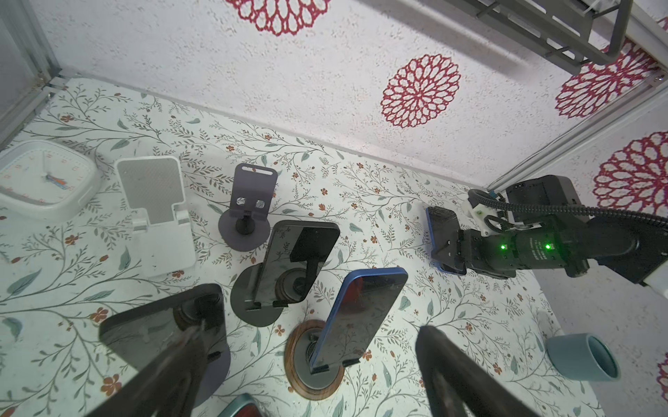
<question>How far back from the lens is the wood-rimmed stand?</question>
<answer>The depth is 30.8 cm.</answer>
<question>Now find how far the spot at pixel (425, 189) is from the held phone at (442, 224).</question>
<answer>About 13.8 cm.</answer>
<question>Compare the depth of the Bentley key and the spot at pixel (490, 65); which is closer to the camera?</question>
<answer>The camera can't see the Bentley key from here.</answer>
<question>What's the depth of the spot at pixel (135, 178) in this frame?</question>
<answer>It's about 27.4 cm away.</answer>
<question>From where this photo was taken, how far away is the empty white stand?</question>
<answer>28.8 cm.</answer>
